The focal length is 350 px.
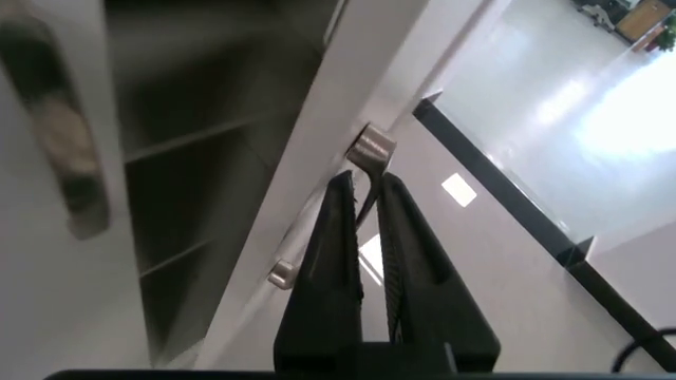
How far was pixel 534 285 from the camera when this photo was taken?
1.340 meters

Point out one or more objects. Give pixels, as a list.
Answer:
- handle (371, 147)

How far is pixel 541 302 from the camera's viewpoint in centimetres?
132.5

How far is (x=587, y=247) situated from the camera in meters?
1.427
